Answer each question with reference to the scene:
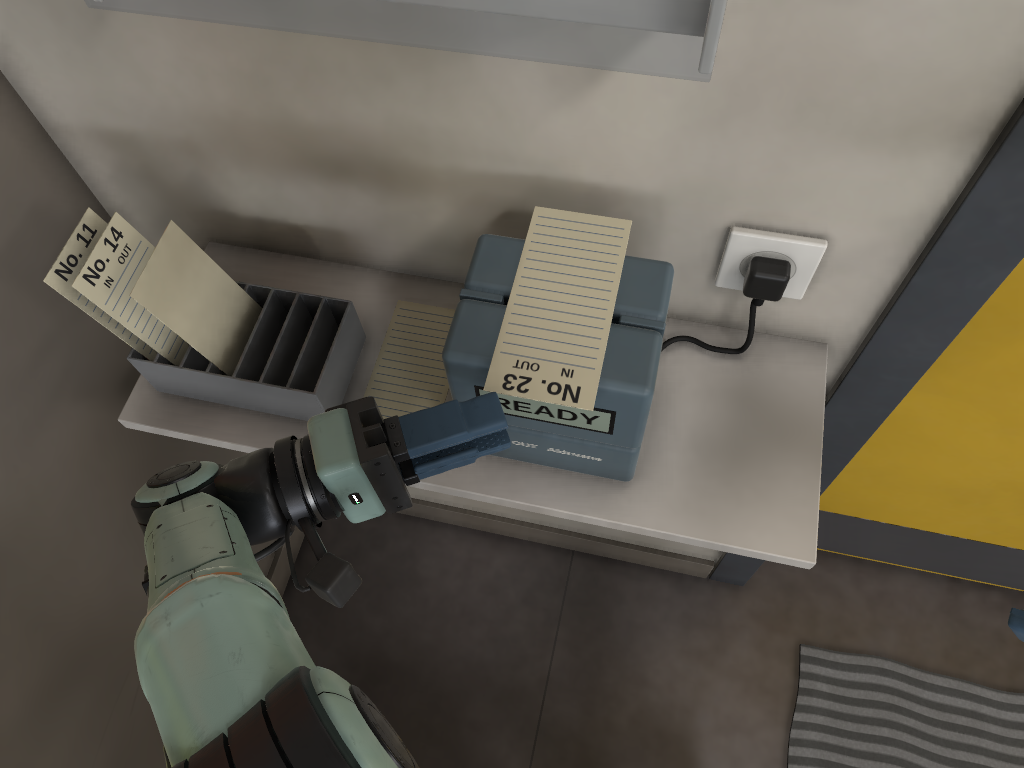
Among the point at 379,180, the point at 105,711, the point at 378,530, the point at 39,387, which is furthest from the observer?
the point at 378,530

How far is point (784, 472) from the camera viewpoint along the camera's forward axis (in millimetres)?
761

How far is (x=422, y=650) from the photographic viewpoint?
1568 millimetres

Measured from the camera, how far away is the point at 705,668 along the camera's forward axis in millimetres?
1527

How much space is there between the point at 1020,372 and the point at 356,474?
831 mm

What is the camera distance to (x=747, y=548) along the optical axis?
0.727 m

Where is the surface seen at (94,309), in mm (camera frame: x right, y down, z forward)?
(-390, -70, 737)

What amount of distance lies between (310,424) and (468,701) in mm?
1139

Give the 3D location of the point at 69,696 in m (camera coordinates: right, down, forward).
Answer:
(-0.574, 0.405, 1.022)

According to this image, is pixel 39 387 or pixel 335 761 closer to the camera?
pixel 335 761

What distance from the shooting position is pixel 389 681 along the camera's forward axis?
1.543m

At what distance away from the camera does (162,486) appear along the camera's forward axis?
538 millimetres

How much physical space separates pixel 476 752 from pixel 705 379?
0.997 m

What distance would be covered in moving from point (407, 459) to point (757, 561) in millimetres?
1063

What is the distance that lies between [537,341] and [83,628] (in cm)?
78.8

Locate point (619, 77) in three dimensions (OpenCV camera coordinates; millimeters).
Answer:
(81, -231, 593)

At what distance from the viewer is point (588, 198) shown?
0.717 meters

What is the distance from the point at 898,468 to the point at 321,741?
1162 millimetres

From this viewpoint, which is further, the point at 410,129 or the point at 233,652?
the point at 410,129

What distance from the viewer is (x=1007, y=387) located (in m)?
0.981

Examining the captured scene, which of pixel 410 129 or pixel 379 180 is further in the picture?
pixel 379 180

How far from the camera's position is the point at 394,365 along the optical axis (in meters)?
0.837

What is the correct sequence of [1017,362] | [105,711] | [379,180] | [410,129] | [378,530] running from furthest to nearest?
[378,530], [105,711], [1017,362], [379,180], [410,129]
